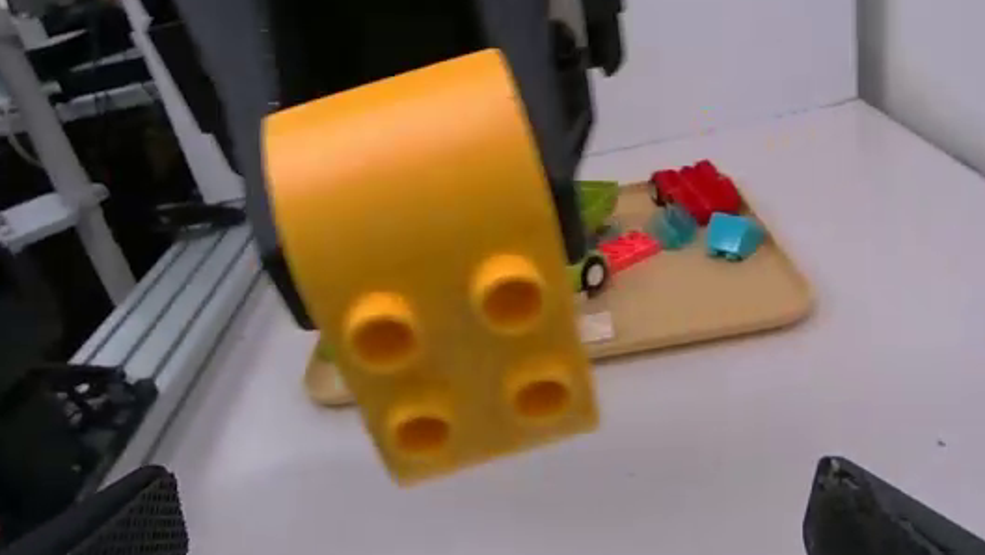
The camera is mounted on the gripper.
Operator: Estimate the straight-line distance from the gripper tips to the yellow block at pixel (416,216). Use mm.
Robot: 39
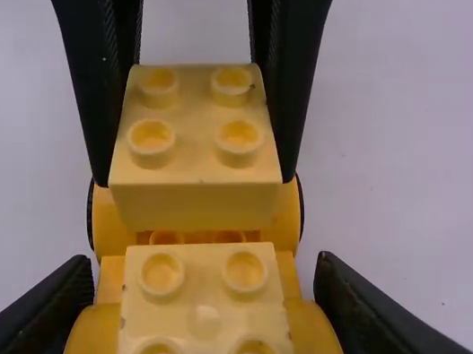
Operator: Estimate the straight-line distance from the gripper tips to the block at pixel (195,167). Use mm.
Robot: 40
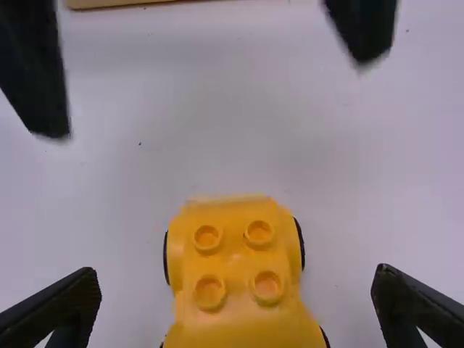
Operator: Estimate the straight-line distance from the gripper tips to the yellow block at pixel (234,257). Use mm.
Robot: 12
